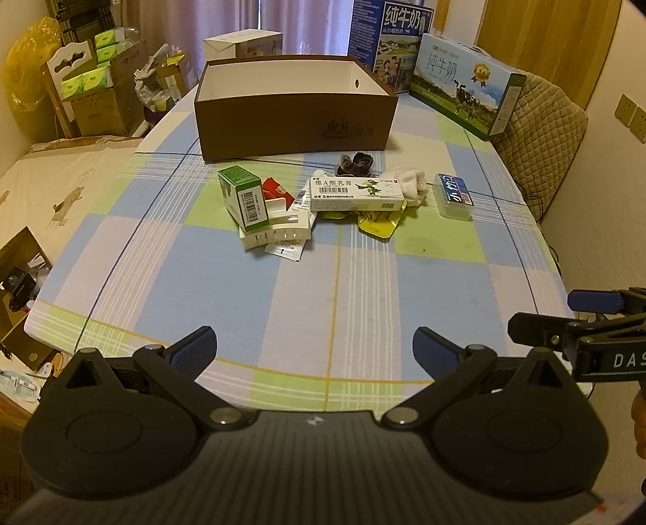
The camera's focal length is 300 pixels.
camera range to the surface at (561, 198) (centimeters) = 82.9
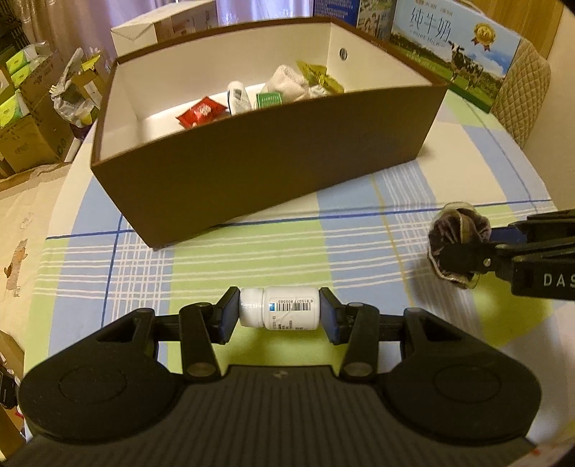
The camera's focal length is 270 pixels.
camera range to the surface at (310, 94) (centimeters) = 32.8
